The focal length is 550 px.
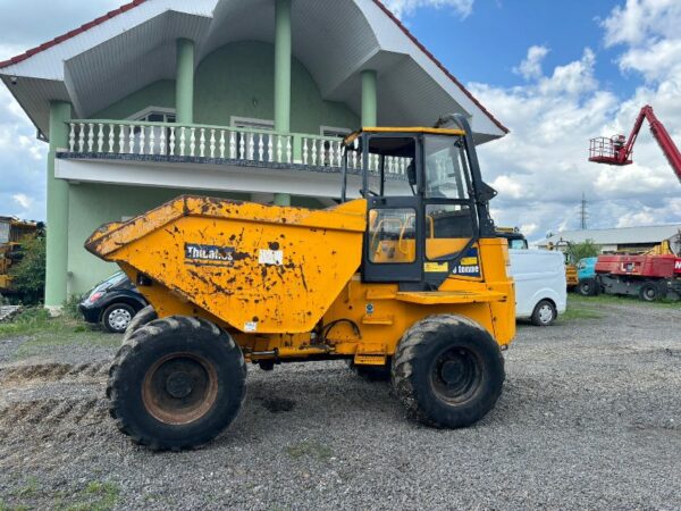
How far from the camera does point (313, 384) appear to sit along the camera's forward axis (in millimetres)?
6539

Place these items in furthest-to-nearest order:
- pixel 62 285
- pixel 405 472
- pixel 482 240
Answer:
pixel 62 285
pixel 482 240
pixel 405 472

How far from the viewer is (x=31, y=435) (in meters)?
4.66

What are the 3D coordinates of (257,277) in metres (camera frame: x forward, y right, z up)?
(4.62, -0.71, -0.19)

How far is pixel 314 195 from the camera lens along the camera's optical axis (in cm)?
1430

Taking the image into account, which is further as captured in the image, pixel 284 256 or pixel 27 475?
pixel 284 256

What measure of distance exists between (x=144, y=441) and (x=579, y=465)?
11.0ft

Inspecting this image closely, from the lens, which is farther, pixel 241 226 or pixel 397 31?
pixel 397 31

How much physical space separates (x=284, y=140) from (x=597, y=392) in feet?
32.3

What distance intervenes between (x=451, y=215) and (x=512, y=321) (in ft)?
4.26

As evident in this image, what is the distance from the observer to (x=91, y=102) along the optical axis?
47.3 feet

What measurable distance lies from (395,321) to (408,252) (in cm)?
70

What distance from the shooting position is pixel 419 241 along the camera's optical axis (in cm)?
541

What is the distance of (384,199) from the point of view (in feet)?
17.5

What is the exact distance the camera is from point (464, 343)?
504 centimetres

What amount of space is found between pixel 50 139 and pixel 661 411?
1288 centimetres

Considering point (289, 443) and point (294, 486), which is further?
point (289, 443)

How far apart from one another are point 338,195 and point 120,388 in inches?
408

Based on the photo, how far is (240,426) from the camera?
4.94 m

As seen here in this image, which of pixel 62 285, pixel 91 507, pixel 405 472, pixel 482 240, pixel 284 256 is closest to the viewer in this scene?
pixel 91 507

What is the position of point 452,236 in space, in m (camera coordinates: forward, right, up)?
(5.54, 1.14, 0.19)

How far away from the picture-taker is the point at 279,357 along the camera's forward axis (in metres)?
5.07

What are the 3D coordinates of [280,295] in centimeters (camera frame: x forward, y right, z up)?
(470, -51, -35)
